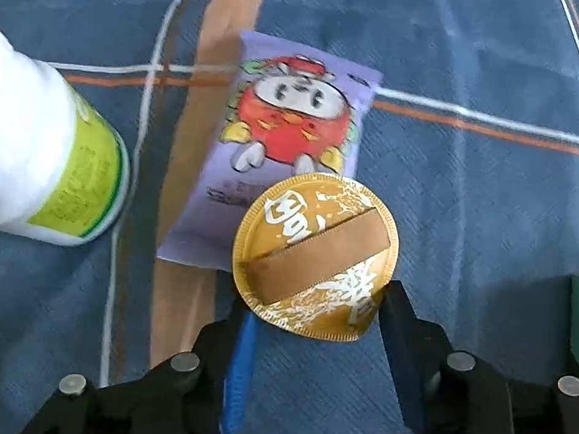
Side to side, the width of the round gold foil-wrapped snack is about 46 mm.
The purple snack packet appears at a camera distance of 133 mm.
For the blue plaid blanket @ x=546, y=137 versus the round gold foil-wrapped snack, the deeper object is the blue plaid blanket.
